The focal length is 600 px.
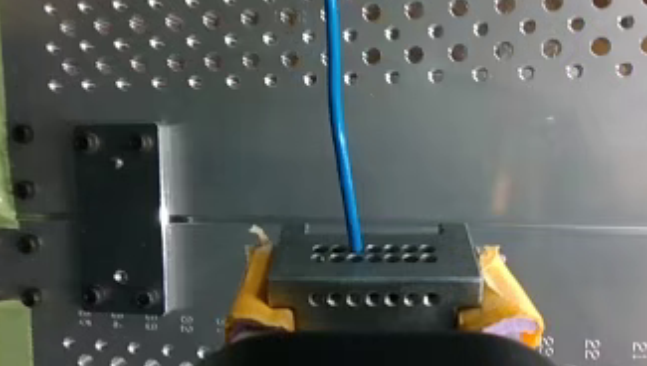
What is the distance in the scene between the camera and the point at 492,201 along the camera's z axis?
0.270 metres

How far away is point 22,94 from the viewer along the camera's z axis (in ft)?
1.090

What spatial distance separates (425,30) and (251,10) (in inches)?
3.34

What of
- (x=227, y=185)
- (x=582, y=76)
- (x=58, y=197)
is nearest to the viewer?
(x=582, y=76)

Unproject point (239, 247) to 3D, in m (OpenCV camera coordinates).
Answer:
(-0.042, 0.033, 0.307)

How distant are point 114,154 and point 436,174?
0.541ft

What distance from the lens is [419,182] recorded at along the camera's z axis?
27.9cm

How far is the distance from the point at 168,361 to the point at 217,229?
3.04 inches

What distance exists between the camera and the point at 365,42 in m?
0.279

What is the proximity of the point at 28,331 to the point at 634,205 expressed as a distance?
1.051 ft

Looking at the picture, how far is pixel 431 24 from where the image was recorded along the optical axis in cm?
27.1

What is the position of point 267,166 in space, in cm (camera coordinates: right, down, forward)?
(-2.7, -0.8, 29.9)

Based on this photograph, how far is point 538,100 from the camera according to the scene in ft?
0.856

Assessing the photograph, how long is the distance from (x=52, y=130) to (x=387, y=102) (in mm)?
180

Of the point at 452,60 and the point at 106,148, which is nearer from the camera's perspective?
the point at 452,60

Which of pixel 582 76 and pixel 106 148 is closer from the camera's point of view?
pixel 582 76

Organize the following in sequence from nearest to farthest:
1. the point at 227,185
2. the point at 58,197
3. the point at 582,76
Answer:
1. the point at 582,76
2. the point at 227,185
3. the point at 58,197

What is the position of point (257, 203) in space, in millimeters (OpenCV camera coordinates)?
(-33, 10, 302)

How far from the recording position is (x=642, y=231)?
10.00 inches

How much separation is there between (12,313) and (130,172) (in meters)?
0.112

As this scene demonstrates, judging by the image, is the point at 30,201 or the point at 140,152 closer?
the point at 140,152

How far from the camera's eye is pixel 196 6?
0.304m

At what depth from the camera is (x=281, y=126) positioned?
11.61 inches
